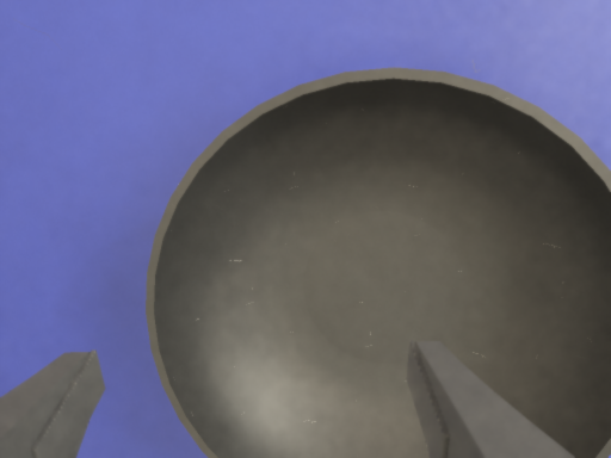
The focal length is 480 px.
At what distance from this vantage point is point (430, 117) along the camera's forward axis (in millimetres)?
153

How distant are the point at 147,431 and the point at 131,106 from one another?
0.483 ft

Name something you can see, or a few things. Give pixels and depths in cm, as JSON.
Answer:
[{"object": "bowl", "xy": [381, 262], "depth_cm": 18.6}]

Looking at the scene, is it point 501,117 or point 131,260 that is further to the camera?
point 131,260

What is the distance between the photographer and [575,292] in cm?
16.0

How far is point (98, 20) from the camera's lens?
190 mm

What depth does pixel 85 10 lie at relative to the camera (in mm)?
190

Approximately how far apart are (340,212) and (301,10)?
7.6 cm

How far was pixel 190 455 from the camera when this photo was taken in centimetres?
22.3

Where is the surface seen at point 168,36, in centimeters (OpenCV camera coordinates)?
(-5.3, -7.5, 18.6)

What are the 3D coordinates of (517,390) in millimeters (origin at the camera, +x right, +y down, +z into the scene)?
(77, 59, 175)

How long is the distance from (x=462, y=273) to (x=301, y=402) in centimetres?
8.2

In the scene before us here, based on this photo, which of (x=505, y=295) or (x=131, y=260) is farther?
(x=131, y=260)

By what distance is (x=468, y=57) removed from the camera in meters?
0.170

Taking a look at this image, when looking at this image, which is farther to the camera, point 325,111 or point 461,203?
point 461,203

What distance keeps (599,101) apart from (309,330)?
135mm

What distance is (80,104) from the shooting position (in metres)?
0.198

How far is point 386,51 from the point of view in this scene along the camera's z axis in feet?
0.573
